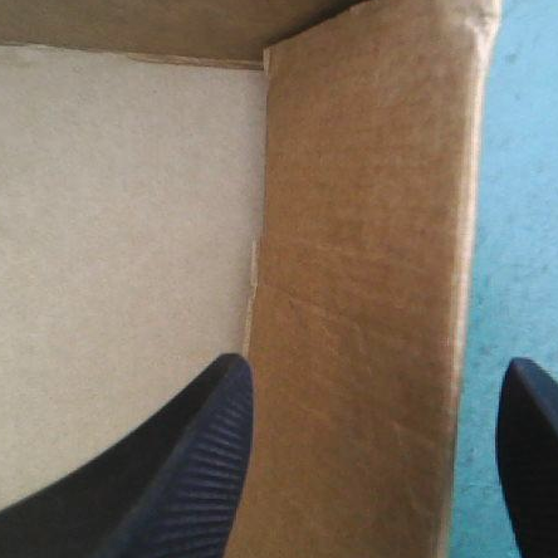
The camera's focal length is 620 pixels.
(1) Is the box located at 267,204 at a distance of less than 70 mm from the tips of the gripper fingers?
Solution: nope
